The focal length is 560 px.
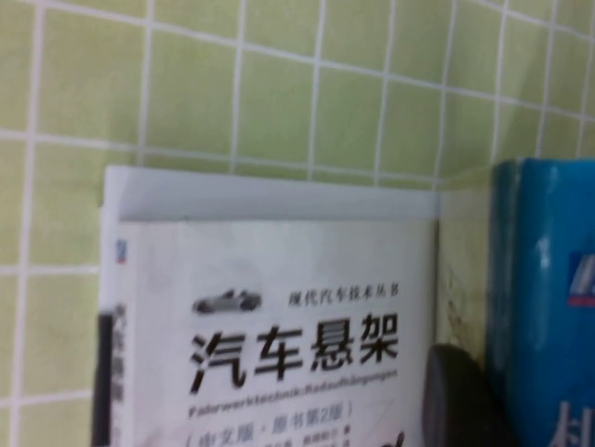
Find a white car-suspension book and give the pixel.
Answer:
(280, 280)

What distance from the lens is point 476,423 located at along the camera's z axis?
0.08 metres

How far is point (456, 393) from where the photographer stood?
9.1 centimetres
